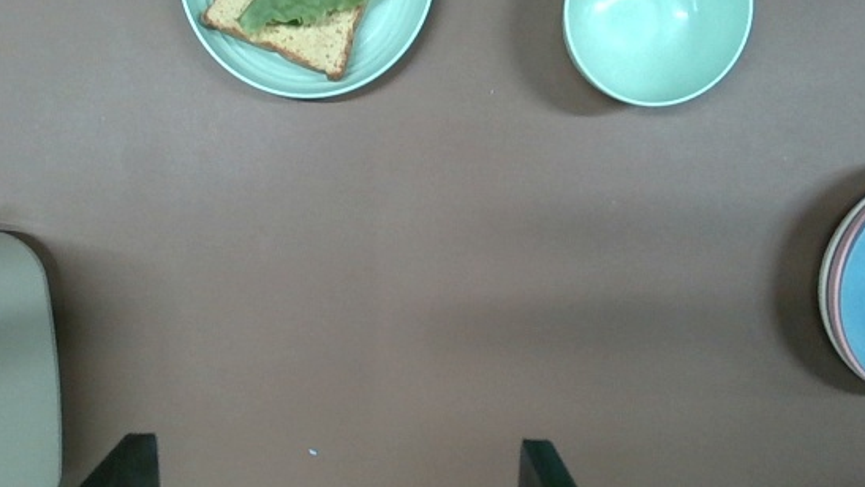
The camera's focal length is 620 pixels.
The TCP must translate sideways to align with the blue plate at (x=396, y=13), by 2.4 centimetres to the right.
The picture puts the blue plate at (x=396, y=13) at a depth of 47.9 centimetres.
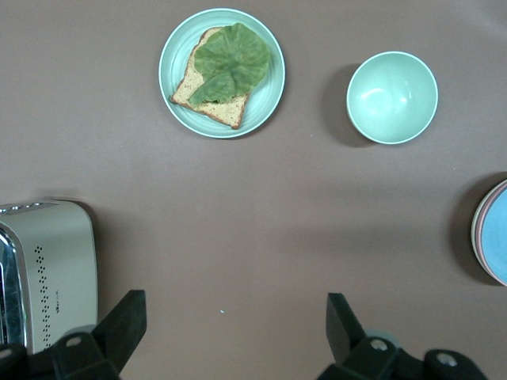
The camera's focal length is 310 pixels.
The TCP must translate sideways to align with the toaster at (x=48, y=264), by 26.3 centimetres to the left.
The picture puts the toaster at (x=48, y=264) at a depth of 40.1 centimetres.
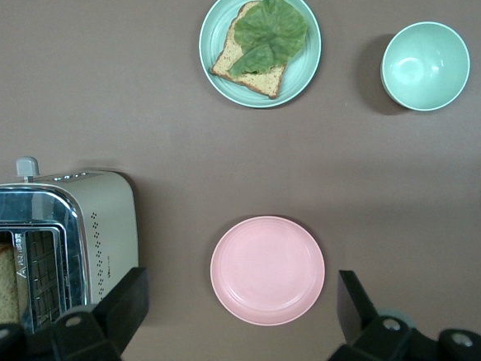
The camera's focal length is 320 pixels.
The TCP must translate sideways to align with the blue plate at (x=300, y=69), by 7.1 centimetres to the right.
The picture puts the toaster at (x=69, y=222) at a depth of 39.0 centimetres.
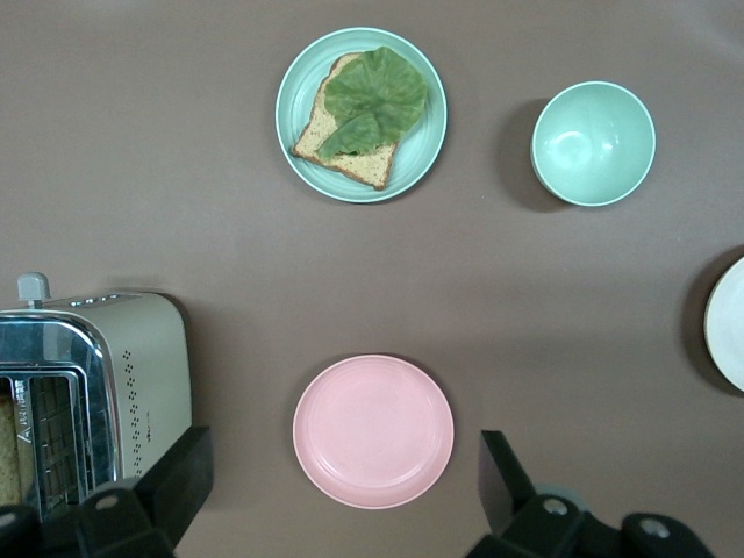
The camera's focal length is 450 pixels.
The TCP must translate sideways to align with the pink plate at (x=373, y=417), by 0.7 centimetres to the right.
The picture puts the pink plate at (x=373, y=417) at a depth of 57.1 centimetres.
